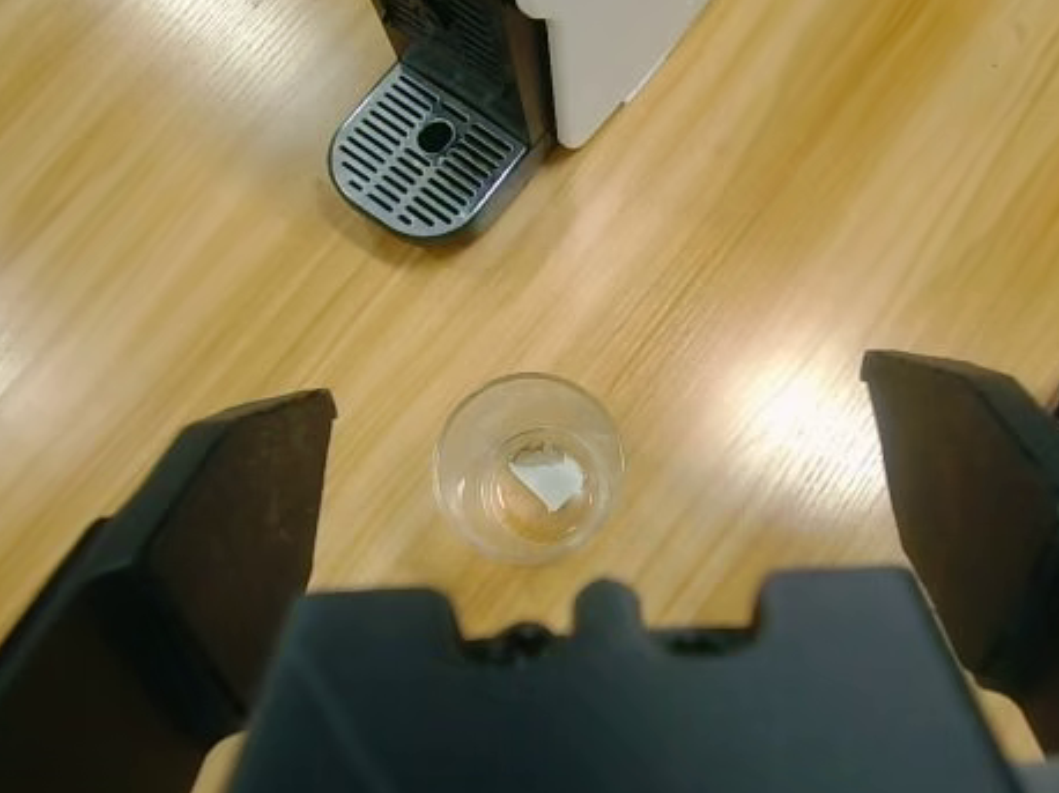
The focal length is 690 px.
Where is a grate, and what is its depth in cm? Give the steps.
Position in the image: (419, 160)
Edges: (353, 114), (485, 207)
Apparent size = √((485 - 353)² + (207 - 114)²) = 161 px
Actual size ≈ 8.3 cm
Distance = focal length × actual size / apparent size = 690 × 8.3 / 161 = 35.6 cm
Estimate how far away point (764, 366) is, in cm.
34.3
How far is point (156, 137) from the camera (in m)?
0.365
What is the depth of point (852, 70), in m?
0.374
